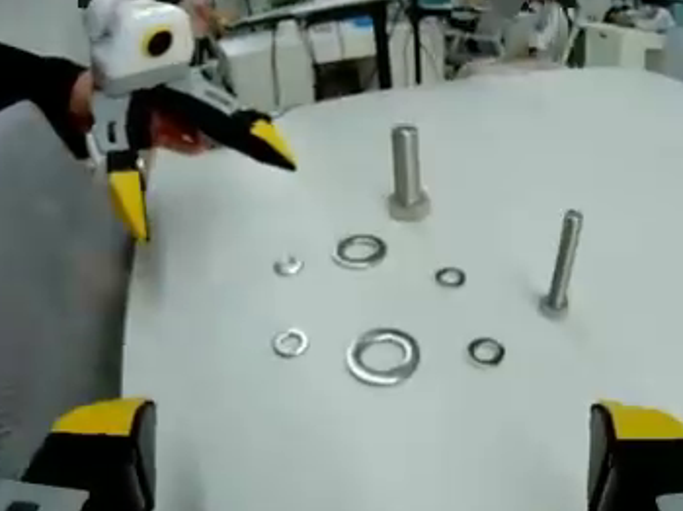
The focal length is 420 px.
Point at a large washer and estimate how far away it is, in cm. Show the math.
Position in the image: (381, 357)
Opposite edges: (346, 356), (420, 356)
Apparent size = 420 - 346 = 74 px
Actual size ≈ 3.7 cm
Distance = focal length * actual size / apparent size = 420 * 3.7 / 74 = 21.0 cm
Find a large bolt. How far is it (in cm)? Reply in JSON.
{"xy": [404, 172], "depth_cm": 29.4}
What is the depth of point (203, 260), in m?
0.290
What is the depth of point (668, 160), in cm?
36.8
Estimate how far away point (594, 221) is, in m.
0.282
